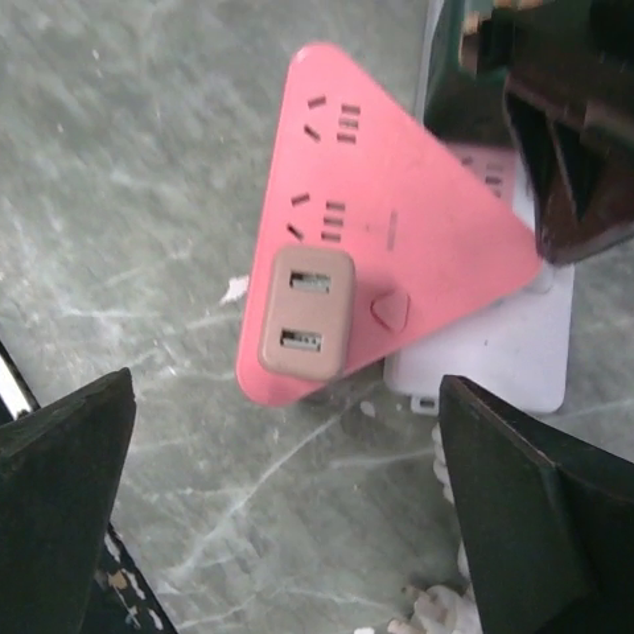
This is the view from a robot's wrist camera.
| fingertips → the beige-pink plug | 37 millimetres. |
| the pink triangular power strip along-axis offset from the gripper tips | 113 millimetres. |
| the pink triangular power strip side relative to gripper (left/right) | Right. |
